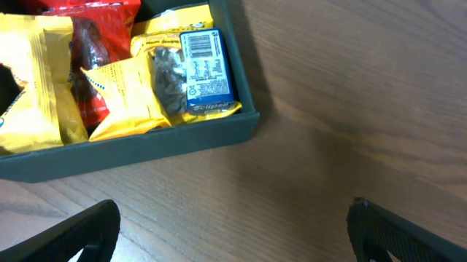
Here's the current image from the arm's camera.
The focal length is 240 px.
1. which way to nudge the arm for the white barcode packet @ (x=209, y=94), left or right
Left.
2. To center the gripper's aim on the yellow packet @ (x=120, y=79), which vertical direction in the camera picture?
Up.
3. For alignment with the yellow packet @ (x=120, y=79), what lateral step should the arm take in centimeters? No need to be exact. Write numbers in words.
Left: eight centimetres.
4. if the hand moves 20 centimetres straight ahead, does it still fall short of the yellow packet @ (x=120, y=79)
No.
